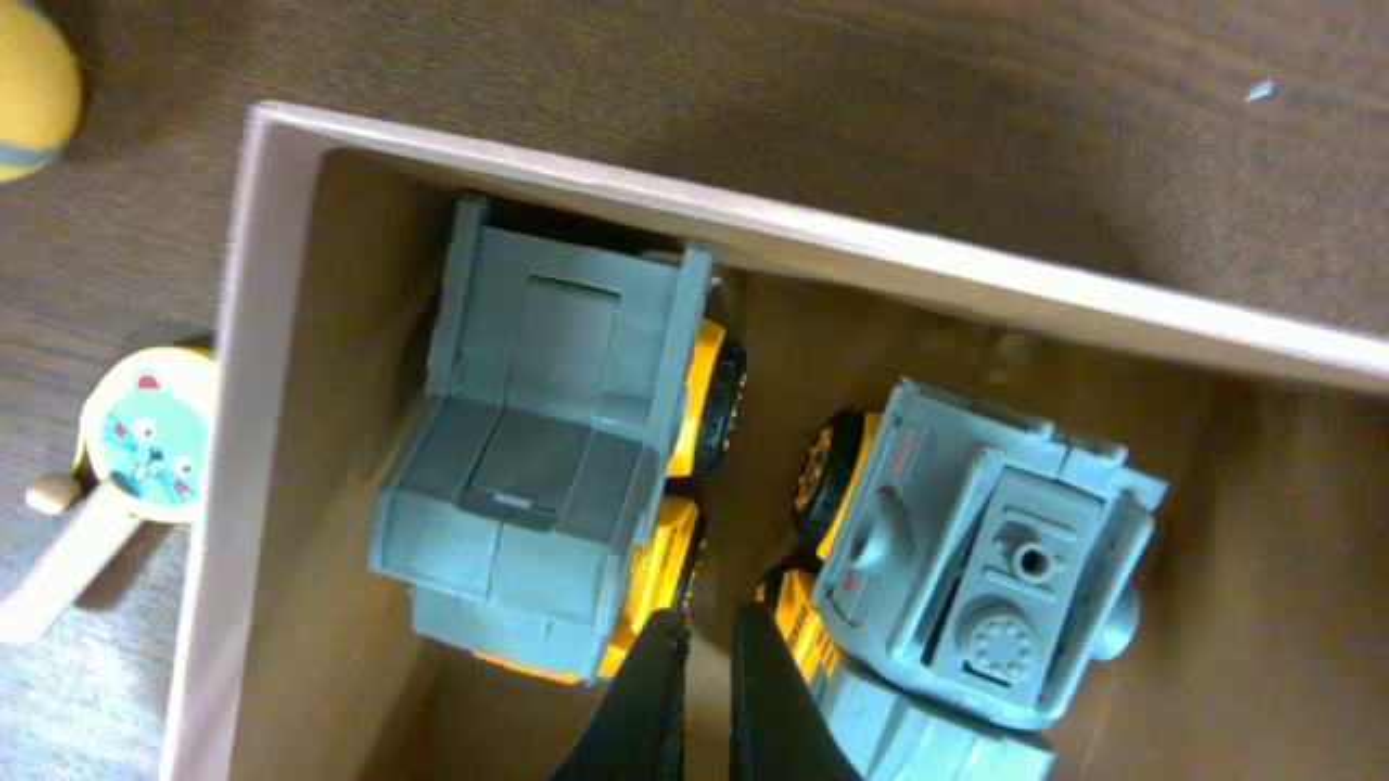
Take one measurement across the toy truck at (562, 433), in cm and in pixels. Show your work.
Physical size ≈ 7.7 cm
Opposite edges: (503, 662), (610, 250)
Size in the image = sqrt((610 - 503)^2 + (662 - 250)^2) = 426 px
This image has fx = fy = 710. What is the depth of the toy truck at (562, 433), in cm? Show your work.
Distance = focal length * physical size / size in the image = 710 * 7.7 / 426 = 12.8 cm
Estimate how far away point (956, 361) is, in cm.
18.2
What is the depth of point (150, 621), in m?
0.22
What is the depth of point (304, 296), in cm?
10.4
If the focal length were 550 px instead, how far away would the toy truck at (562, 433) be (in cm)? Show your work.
Distance = focal length * physical size / size in the image = 550 * 7.7 / 426 = 9.9 cm
